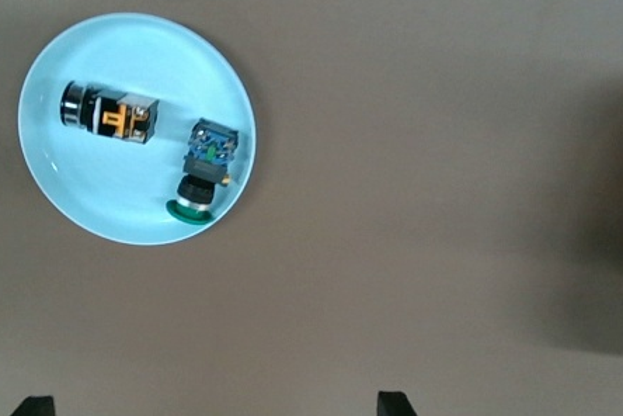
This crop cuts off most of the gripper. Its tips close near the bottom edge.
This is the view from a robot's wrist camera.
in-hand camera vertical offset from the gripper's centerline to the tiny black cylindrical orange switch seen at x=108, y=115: Up by 10.2 centimetres
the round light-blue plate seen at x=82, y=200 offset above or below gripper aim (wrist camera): Up by 3.5 centimetres
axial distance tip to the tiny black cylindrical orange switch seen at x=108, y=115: 24.3 centimetres
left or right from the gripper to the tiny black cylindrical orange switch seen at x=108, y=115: Left
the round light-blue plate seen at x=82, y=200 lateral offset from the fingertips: Left by 13.4 centimetres
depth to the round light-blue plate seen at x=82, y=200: 45.5 centimetres
